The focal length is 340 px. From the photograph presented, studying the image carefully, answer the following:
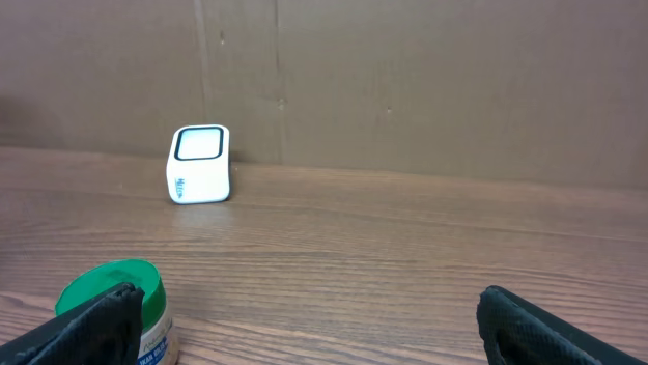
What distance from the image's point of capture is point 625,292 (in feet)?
1.184

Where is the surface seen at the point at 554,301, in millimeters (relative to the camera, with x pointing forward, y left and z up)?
(348, -237, -122)

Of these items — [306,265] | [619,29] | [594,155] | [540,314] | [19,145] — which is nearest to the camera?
[540,314]

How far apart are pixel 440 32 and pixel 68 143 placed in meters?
0.783

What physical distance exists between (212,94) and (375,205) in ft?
1.204

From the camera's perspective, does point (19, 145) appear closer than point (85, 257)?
No

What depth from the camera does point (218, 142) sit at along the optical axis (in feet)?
1.770

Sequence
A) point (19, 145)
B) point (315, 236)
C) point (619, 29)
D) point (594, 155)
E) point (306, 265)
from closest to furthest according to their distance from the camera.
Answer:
point (306, 265) < point (315, 236) < point (619, 29) < point (594, 155) < point (19, 145)

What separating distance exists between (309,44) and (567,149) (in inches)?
18.47

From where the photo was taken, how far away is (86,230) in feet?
1.460

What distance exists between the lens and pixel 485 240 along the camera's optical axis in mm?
443

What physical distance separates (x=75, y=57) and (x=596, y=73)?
911 mm

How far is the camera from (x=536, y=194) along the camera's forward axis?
0.563m

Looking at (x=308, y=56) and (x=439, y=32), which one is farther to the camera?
(x=308, y=56)

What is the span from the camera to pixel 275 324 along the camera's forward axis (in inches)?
12.45

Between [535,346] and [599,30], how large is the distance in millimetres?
605

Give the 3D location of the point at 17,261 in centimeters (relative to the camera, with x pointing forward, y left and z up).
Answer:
(38.6, 36.1, -9.3)

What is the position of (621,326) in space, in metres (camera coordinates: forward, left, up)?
(0.321, -0.281, -0.136)

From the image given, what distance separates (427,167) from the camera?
61.9 cm

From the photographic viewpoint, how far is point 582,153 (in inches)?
22.29

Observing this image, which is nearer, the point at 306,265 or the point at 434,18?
the point at 306,265

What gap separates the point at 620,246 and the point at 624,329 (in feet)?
0.533

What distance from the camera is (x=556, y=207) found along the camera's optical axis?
0.521 m
